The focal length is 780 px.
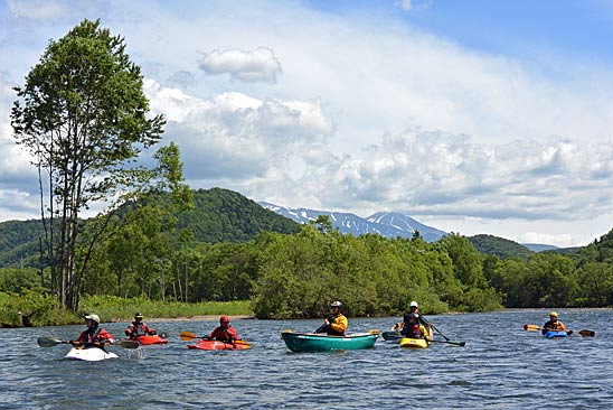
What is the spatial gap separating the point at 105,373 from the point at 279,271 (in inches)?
1803

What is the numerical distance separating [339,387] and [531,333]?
26075 mm

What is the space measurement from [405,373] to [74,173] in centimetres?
3231

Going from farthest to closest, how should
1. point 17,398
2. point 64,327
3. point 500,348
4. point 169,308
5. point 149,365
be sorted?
point 169,308 > point 64,327 > point 500,348 > point 149,365 > point 17,398

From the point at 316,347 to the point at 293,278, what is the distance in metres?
39.0

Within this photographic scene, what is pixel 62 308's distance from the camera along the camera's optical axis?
48065mm

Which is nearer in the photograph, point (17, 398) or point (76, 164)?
point (17, 398)

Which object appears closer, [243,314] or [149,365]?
[149,365]

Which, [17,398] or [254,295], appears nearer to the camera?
[17,398]

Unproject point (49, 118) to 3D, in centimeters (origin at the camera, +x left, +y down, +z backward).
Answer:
(1565, -529, -4801)

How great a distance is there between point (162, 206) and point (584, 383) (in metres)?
37.5

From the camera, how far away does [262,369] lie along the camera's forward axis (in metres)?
23.5

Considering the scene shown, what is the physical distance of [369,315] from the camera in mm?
71851

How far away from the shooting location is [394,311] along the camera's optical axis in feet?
245

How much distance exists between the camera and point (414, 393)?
58.5 feet

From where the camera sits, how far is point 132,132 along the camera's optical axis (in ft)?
162

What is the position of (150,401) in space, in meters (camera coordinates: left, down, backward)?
(3.35, 4.22, -16.78)

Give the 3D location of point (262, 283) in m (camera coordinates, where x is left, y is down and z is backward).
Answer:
(3.88, 6.95, -68.55)

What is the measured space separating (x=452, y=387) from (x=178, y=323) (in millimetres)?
42493

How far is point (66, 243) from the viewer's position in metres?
49.9

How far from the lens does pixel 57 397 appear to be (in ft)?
57.5

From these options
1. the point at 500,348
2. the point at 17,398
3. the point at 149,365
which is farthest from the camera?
the point at 500,348

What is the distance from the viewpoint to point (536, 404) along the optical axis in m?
15.9
